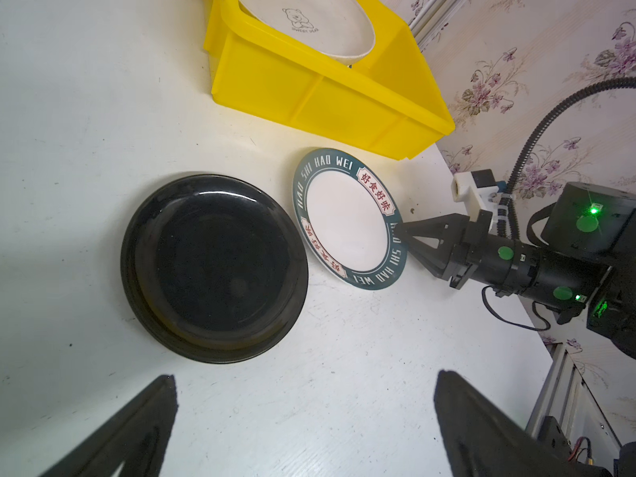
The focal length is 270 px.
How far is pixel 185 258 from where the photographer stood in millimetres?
209

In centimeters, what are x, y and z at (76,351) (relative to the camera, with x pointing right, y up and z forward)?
(-14.9, -6.5, 16.0)

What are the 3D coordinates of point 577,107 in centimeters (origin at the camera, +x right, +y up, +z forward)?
(48.5, 22.9, 51.7)

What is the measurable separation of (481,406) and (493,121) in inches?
27.49

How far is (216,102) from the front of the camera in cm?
29.5

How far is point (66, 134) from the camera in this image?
20.0 cm

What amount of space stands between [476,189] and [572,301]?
0.149m

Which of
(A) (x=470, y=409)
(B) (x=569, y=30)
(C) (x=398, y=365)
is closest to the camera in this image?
(A) (x=470, y=409)

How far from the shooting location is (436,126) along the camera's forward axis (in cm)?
40.2

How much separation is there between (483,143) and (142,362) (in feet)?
2.402

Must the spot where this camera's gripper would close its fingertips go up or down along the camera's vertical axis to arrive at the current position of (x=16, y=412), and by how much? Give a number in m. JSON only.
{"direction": "down", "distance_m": 0.037}

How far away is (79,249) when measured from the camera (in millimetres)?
179

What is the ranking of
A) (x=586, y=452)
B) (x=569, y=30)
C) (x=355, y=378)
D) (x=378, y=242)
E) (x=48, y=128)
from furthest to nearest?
(x=569, y=30) > (x=586, y=452) > (x=378, y=242) > (x=355, y=378) > (x=48, y=128)

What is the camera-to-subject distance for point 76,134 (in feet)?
0.670

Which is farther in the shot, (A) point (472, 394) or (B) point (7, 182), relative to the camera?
(B) point (7, 182)

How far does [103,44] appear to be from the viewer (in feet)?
0.803

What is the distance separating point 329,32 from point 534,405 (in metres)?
0.601

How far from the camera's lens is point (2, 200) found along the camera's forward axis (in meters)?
0.165

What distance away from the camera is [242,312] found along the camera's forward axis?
21.8cm

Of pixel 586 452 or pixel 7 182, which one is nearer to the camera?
pixel 7 182

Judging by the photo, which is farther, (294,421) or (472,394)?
(294,421)

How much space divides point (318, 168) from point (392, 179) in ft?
0.545

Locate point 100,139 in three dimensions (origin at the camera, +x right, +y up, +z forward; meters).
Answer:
(-0.179, 0.076, 0.213)

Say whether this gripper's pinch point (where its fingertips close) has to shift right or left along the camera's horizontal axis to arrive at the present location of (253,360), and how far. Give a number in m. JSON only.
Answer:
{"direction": "left", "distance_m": 0.049}

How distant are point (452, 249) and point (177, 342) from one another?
0.940 ft

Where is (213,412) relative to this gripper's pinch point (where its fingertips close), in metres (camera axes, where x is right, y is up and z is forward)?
(-0.071, -0.065, 0.095)

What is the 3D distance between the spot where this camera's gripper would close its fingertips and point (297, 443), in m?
0.156
